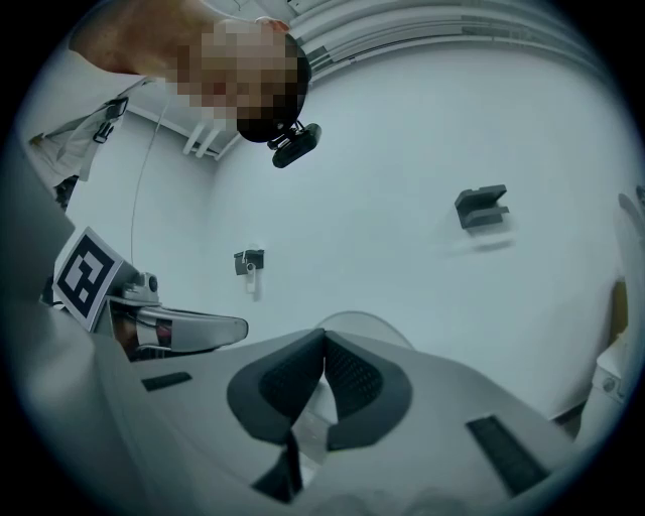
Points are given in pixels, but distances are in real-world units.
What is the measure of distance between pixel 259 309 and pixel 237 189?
1.059 m

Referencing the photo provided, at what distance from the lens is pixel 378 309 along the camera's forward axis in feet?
1.677

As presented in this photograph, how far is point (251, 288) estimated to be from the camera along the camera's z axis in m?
0.827

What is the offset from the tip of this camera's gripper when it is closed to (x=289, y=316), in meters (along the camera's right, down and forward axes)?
(-0.162, 0.260, 0.600)

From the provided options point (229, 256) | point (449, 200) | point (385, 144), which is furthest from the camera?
point (229, 256)

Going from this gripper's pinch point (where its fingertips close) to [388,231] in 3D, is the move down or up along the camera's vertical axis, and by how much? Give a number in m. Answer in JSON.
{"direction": "up", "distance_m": 0.137}

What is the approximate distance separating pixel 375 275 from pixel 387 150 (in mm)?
553

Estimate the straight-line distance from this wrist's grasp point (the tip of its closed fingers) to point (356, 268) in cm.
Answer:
49.0

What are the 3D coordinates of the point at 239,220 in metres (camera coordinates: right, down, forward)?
(-0.661, -0.262, 1.080)

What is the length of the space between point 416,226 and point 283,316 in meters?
0.722

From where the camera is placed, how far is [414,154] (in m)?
0.510

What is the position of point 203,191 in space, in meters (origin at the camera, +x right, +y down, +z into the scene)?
(-1.528, -0.781, 1.536)

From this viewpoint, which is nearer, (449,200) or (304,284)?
(449,200)

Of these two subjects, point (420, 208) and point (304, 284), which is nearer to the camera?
point (420, 208)

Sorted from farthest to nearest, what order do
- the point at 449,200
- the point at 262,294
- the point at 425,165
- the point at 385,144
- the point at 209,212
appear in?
the point at 209,212, the point at 262,294, the point at 385,144, the point at 425,165, the point at 449,200

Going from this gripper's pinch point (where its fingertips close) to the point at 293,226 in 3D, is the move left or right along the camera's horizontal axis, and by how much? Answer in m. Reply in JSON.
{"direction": "left", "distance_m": 0.150}

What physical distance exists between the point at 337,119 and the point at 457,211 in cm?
84.5

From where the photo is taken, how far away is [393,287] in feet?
1.634

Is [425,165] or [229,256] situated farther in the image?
[229,256]

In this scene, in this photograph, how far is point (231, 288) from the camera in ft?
3.334

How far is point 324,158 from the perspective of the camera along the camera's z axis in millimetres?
744

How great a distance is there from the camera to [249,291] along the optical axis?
0.832 meters

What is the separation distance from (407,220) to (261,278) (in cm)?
80.1

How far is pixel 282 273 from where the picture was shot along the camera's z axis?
76.7 centimetres

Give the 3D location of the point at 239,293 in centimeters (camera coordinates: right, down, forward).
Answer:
(-58.6, 27.8, 95.1)

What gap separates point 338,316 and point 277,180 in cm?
92.0

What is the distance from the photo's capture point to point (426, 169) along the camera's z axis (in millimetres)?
482
